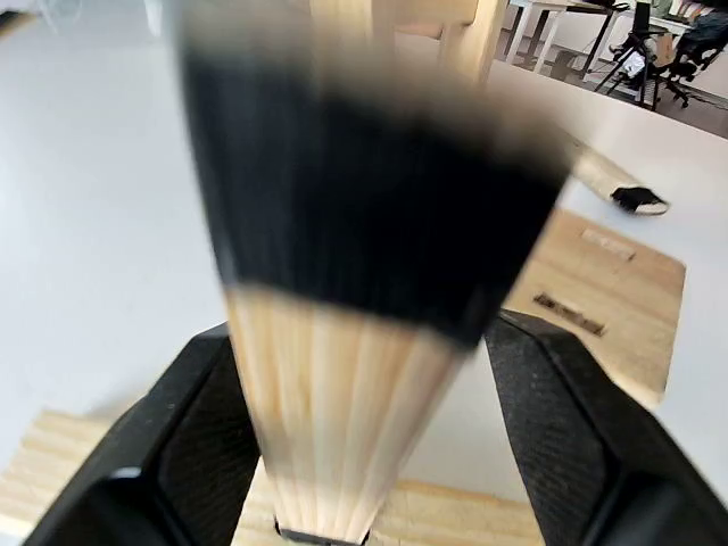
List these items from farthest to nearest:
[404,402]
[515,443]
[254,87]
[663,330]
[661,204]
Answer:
[661,204], [663,330], [515,443], [404,402], [254,87]

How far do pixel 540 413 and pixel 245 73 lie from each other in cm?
7.1

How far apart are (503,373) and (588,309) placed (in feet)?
0.51

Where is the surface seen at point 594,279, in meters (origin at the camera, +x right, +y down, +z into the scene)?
(0.143, -0.010, 0.224)

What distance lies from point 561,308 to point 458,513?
0.433 ft

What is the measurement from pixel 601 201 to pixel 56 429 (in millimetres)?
439

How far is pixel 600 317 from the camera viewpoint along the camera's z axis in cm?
20.0

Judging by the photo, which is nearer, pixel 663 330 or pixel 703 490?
pixel 703 490

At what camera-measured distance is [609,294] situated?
217 millimetres

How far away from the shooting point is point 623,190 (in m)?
0.34

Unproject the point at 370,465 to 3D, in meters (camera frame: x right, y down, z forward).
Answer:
(-0.001, 0.033, 0.066)

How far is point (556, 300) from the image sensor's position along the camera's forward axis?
0.20 m

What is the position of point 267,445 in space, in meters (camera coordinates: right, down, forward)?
(-0.020, 0.028, 0.065)

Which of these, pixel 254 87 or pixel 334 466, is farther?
pixel 334 466

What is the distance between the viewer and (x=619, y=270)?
23.6cm

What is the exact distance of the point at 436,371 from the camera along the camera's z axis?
0.05 metres

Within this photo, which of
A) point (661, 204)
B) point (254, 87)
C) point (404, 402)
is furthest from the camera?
point (661, 204)

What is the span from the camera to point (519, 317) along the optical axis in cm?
8.1

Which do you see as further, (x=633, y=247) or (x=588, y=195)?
(x=588, y=195)

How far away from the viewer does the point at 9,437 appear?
0.413 feet

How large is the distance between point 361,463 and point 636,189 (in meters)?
0.40

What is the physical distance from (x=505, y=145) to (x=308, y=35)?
0.02 meters

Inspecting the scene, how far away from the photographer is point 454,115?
0.110 feet
